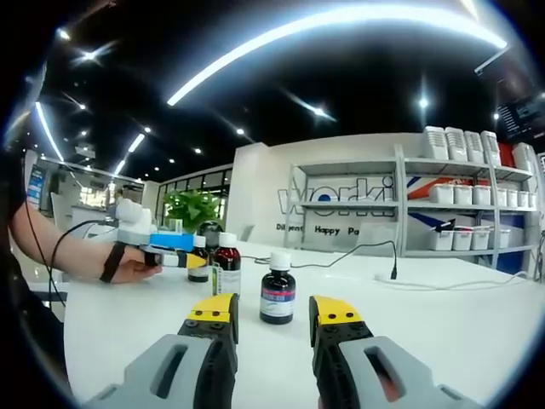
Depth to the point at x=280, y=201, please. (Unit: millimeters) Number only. 3220
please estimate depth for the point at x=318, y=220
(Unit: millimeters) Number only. 2820
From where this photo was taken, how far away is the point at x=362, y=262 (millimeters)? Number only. 774
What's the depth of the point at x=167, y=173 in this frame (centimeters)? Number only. 541.3
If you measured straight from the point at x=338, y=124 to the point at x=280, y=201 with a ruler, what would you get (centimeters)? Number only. 176.0
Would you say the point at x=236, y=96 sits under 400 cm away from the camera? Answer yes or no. yes
